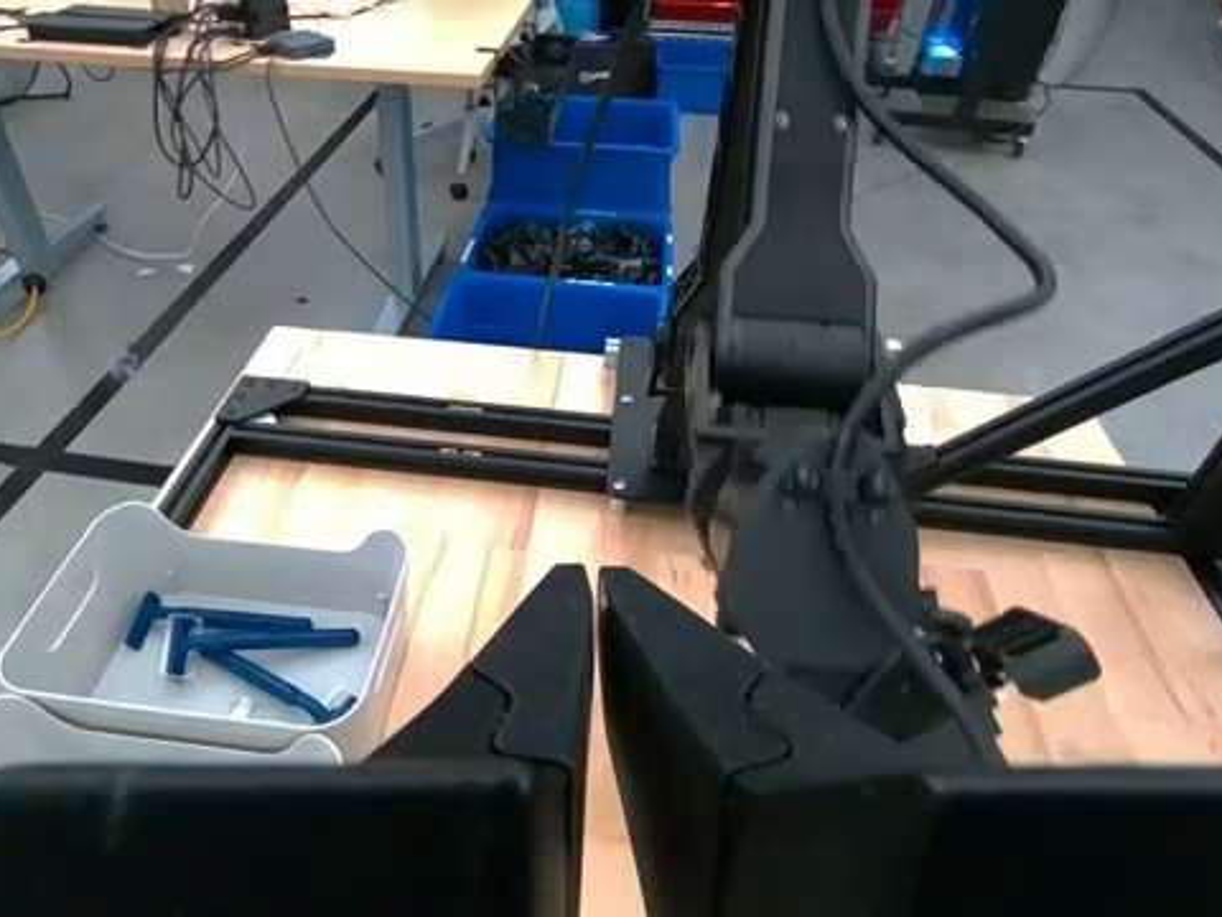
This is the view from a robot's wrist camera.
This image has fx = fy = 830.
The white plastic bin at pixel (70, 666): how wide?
20.3 cm
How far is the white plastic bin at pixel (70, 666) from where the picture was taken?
46.9 cm
